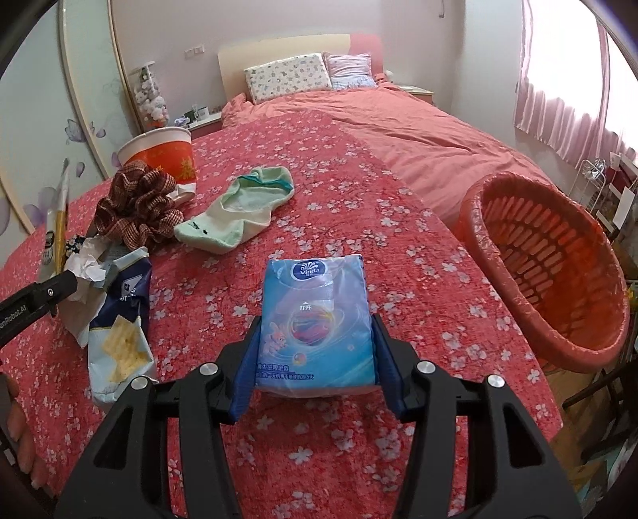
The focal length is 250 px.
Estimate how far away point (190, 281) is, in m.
0.163
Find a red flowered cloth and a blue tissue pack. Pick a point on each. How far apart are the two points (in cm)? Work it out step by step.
Red flowered cloth: pixel (322, 458), depth ≈ 8.8 cm
Blue tissue pack: pixel (315, 343), depth ≈ 9.5 cm
Offset across the image ≈ 6.0 cm
Depth offset = 9.5 − 8.8 = 0.7 cm
Straight-line distance = √(offset across the image² + depth offset²) = √(6.0² + 0.7²) = 6.0 cm
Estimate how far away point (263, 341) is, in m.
0.097
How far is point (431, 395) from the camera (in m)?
0.058
